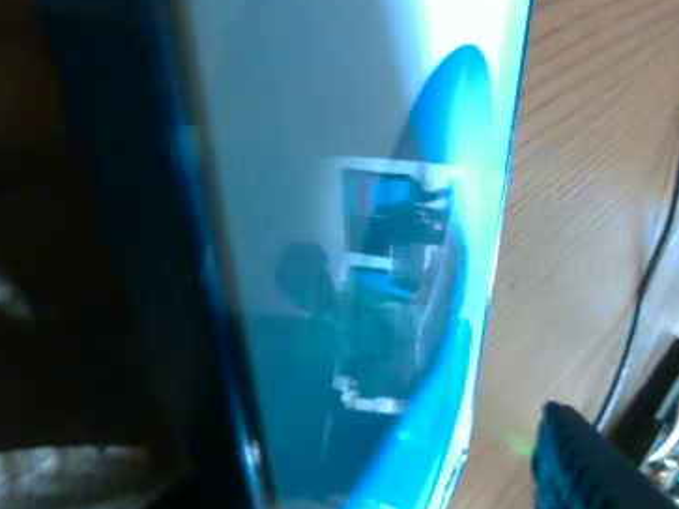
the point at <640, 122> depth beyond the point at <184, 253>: 11.2 centimeters
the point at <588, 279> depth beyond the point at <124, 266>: 14.2 centimeters
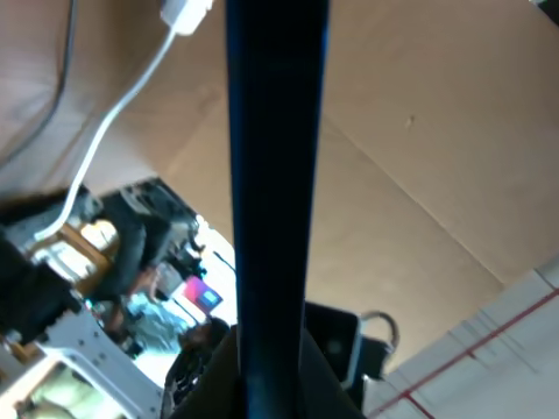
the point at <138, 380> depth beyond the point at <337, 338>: 24.9 centimeters
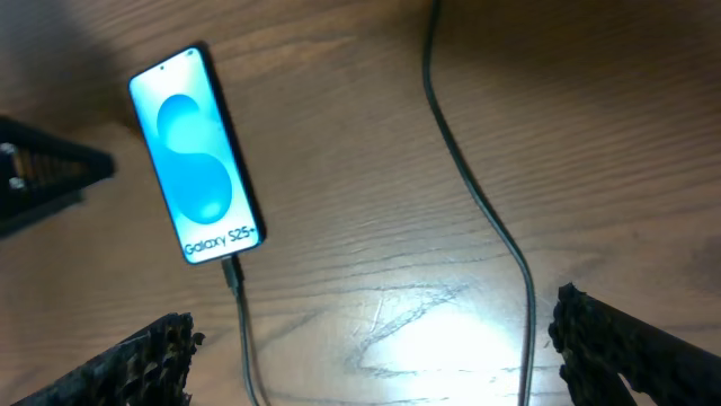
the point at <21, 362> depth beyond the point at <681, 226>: 15.6 centimeters
